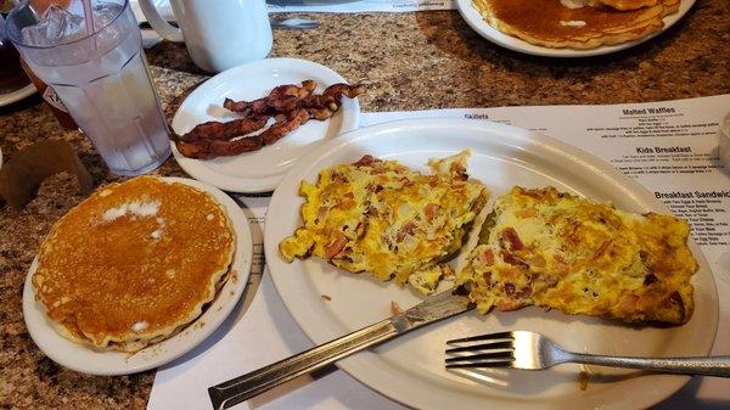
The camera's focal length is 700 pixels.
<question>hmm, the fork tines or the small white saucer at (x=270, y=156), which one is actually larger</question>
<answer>the small white saucer</answer>
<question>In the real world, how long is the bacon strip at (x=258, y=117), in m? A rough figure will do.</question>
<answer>0.17 m</answer>
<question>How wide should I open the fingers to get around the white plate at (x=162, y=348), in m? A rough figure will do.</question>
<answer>0.15 m</answer>
